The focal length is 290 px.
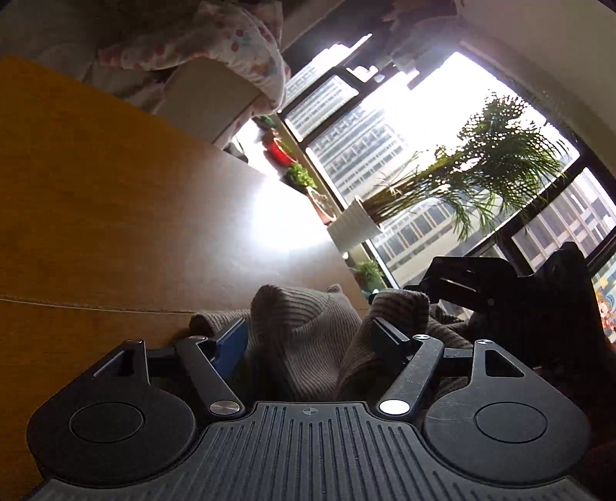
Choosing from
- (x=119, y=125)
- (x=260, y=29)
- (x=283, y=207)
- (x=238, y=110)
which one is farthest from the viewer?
(x=238, y=110)

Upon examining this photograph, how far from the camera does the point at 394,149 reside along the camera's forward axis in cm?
247.8

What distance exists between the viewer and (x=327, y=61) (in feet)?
10.35

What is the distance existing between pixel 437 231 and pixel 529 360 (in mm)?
2138

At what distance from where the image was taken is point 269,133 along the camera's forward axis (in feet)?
9.51

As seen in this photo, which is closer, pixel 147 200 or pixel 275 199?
pixel 147 200

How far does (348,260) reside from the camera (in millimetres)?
2289

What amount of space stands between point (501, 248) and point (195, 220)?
2158 millimetres

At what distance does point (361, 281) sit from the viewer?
212.7 cm

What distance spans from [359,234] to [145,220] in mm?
1921

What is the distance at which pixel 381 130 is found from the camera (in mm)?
2575

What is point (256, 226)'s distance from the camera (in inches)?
13.55

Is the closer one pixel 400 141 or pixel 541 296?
pixel 541 296

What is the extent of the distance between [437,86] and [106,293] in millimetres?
2900

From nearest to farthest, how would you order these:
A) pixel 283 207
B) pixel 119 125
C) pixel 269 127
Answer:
pixel 119 125 → pixel 283 207 → pixel 269 127

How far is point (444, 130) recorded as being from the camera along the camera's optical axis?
2.11 meters

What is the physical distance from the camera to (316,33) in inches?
40.48

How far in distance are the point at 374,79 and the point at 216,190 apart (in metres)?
3.05

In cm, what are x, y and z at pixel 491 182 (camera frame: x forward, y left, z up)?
(168.8, -128.1, 50.8)

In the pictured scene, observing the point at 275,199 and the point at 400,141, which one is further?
the point at 400,141

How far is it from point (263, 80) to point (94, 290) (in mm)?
675

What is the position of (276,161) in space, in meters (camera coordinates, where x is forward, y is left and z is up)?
(2.698, 0.312, 0.910)

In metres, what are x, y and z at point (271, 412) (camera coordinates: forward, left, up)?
(0.057, 0.008, -0.035)
